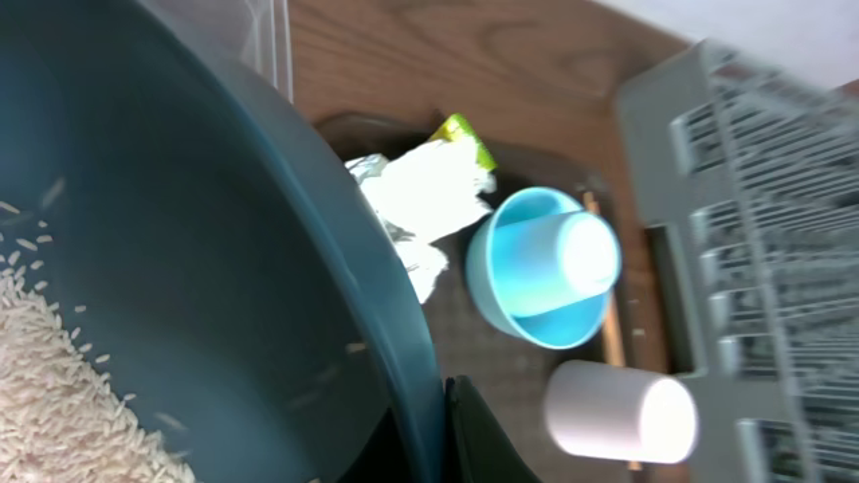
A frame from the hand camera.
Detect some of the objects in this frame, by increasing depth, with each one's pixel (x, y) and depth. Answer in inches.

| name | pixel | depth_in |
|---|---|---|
| crumpled white tissue | [420, 197] | 11.1 |
| green packet | [455, 128] | 12.7 |
| light blue cup | [572, 325] | 12.8 |
| dark brown tray | [512, 373] | 13.3 |
| wooden chopstick | [612, 337] | 15.6 |
| gray dish rack | [808, 235] | 22.1 |

